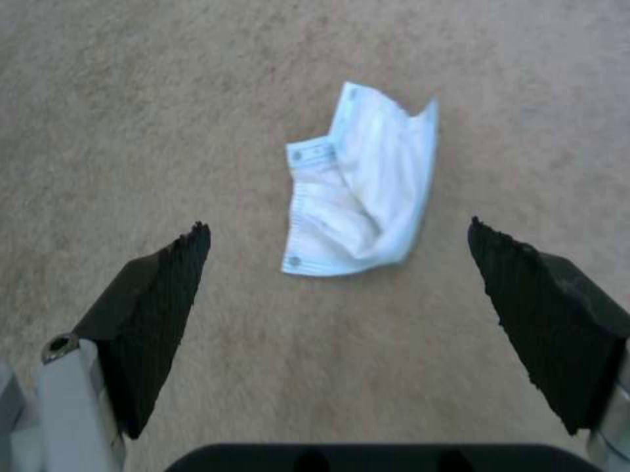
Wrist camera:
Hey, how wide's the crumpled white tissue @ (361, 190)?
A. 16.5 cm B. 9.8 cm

B. 9.8 cm

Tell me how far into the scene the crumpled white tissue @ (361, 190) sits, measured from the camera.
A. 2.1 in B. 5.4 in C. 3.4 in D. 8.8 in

D. 8.8 in

